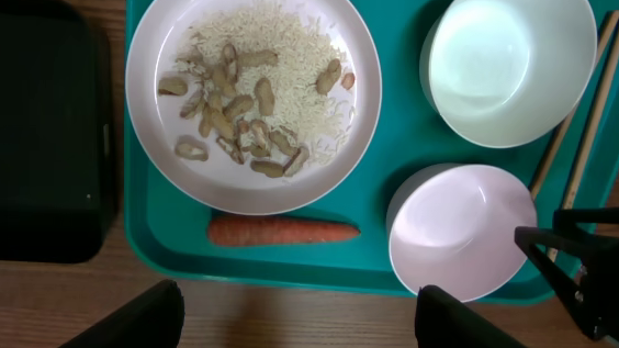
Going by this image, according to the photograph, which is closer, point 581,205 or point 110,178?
point 110,178

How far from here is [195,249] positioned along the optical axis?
0.315m

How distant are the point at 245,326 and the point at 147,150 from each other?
19.2 cm

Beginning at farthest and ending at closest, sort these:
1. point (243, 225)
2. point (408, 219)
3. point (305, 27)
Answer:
point (408, 219), point (243, 225), point (305, 27)

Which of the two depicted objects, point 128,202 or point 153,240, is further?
point 153,240

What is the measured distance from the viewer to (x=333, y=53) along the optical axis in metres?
0.270

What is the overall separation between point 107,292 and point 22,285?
2.82 inches

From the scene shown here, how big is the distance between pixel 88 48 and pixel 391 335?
0.371 m

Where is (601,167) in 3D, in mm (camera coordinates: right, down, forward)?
(259, -6, 319)

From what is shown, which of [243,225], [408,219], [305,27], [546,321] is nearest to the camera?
[305,27]

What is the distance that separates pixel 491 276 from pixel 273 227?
188mm

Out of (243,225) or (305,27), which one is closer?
(305,27)

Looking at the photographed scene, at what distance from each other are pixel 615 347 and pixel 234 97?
48.0cm

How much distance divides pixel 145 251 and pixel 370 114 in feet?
0.711

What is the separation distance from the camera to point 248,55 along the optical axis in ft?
0.821

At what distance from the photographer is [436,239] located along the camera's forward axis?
0.330 metres

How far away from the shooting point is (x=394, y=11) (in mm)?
274

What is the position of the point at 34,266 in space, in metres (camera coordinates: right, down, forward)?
(-0.240, 0.081, 0.302)

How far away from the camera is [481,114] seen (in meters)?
0.294

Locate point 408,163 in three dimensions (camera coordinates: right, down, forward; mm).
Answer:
(86, -10, 311)

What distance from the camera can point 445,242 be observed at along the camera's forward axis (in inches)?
13.07

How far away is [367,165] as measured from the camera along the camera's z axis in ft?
1.009

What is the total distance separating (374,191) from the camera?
315mm
